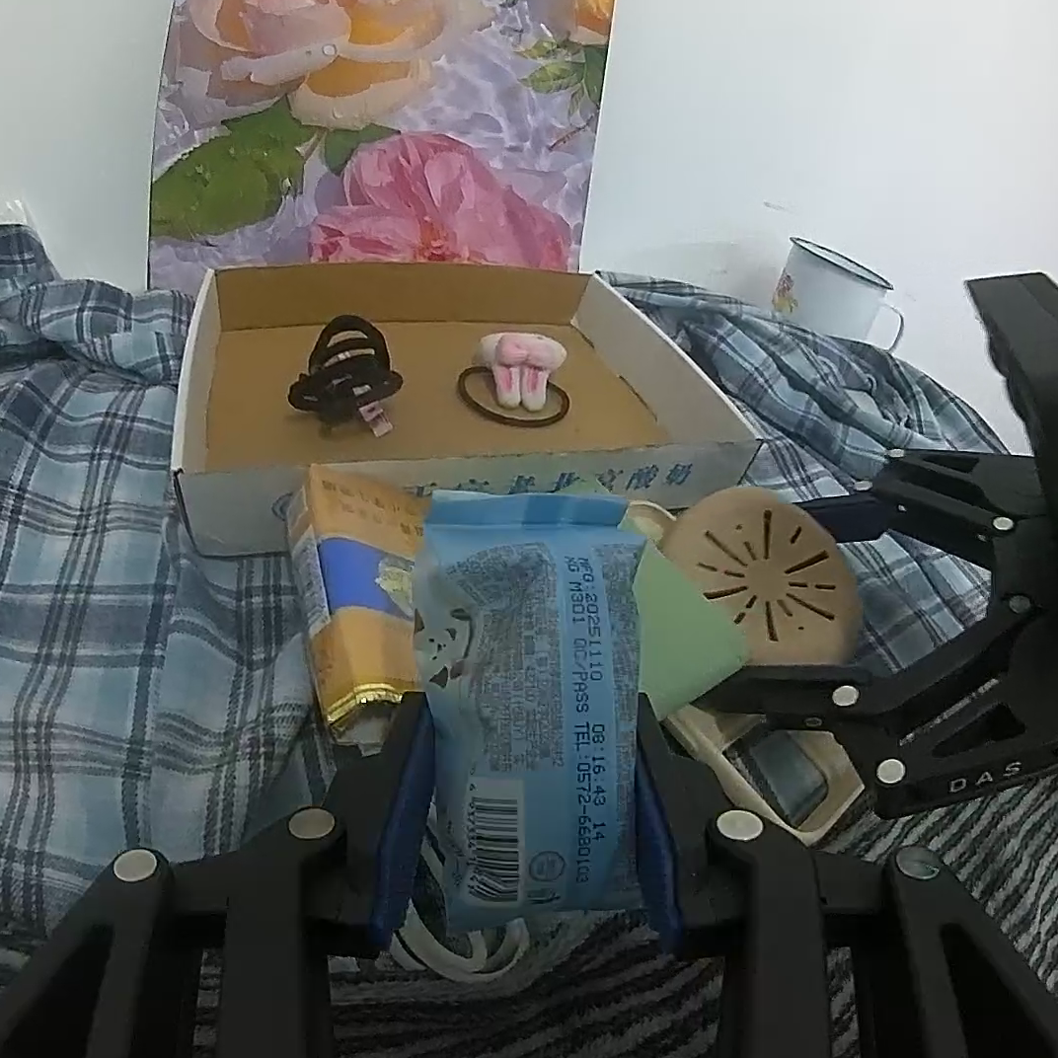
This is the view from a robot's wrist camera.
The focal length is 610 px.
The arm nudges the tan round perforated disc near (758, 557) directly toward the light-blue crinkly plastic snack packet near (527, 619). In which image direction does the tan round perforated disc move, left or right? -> left
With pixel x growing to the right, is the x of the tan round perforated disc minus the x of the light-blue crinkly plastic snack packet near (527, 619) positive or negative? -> positive
